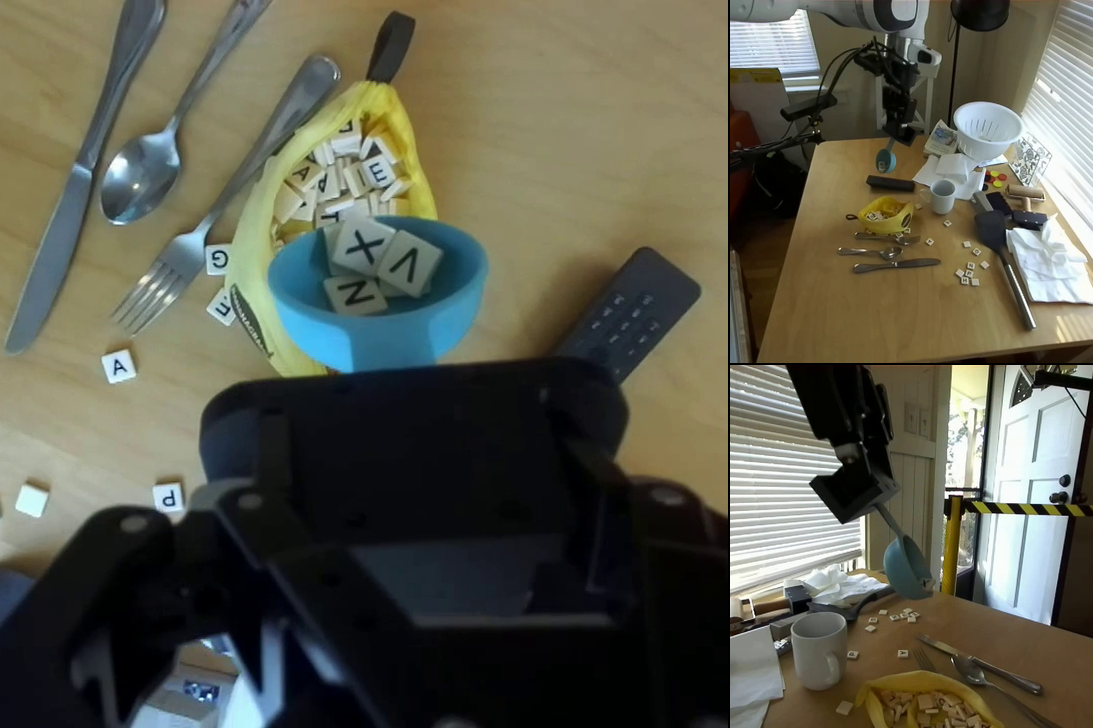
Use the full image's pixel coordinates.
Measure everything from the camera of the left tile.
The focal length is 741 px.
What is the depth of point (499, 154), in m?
0.46
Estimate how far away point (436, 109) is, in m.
0.46
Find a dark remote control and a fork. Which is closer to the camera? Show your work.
Dark remote control: pixel (629, 313), depth ≈ 43.3 cm
Fork: pixel (183, 261), depth ≈ 48.1 cm
Compare the depths: 43.3 < 48.1
Answer: dark remote control
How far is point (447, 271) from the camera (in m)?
0.22
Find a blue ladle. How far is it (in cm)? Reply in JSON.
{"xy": [377, 345], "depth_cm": 19.9}
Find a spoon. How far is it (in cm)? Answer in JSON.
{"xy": [143, 176], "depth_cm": 46.3}
